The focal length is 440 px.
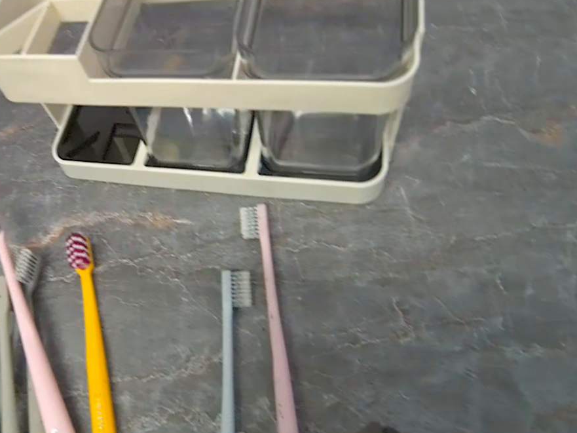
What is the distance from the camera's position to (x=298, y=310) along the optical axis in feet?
0.865

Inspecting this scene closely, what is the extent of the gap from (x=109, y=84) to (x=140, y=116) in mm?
37

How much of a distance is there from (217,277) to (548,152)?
20.6cm

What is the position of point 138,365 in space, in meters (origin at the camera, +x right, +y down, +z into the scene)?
(-0.088, 0.082, 0.247)

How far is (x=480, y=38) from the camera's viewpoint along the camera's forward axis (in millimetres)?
351

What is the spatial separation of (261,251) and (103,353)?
0.364 feet

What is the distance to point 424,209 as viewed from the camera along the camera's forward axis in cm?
29.1

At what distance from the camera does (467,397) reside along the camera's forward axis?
0.810 feet

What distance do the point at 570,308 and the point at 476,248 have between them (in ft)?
0.154

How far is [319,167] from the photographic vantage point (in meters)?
0.282

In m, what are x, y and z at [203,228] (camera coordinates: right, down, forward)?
(-0.057, 0.007, 0.287)

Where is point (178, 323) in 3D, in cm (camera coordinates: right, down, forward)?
(-6.7, 6.0, 25.9)

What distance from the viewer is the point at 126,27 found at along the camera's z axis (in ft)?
0.757

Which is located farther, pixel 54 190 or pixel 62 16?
pixel 54 190

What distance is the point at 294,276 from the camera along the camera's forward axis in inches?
10.73

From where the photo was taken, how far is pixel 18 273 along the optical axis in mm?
248

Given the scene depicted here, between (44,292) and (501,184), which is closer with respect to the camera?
(44,292)

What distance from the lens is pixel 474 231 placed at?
286 millimetres

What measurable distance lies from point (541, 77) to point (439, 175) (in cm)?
9.6

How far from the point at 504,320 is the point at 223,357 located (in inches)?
5.71

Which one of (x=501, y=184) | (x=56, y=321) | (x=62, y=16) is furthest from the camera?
(x=501, y=184)

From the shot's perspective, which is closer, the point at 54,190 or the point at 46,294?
the point at 46,294

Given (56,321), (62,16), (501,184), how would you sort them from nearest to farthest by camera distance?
(62,16), (56,321), (501,184)
